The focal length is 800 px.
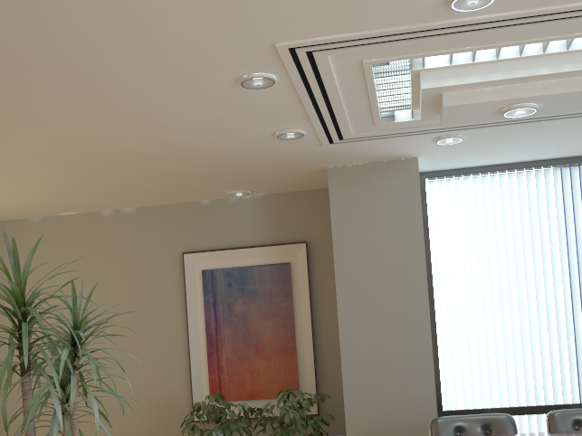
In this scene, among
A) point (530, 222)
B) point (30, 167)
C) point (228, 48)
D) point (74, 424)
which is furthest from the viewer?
point (530, 222)

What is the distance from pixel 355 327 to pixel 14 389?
386 centimetres

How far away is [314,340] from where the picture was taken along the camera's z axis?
310 inches

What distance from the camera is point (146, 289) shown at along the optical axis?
823 centimetres

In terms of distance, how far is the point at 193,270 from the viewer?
8.15 metres

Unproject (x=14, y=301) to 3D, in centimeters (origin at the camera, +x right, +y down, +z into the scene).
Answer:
(-118, 35, 337)

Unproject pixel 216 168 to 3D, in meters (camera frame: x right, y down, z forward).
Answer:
(-0.64, -0.42, 6.94)

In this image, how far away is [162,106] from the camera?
5.17 m

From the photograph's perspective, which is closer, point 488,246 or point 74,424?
point 74,424

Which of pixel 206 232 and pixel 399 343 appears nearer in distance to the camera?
pixel 399 343

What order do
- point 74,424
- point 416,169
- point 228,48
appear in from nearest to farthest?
1. point 74,424
2. point 228,48
3. point 416,169

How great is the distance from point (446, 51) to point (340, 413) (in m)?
4.26

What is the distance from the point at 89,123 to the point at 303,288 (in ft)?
10.5

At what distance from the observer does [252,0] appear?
3775 mm

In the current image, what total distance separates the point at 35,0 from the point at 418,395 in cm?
456

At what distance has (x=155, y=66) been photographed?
4.49 meters

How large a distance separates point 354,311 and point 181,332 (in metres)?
2.07

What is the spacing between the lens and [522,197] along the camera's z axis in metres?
7.62

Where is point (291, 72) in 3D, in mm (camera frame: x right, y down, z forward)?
(4, -821, 4706)

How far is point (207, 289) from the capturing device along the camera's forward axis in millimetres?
8088

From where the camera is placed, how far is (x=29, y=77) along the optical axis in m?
4.51

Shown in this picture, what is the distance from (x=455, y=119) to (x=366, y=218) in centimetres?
191
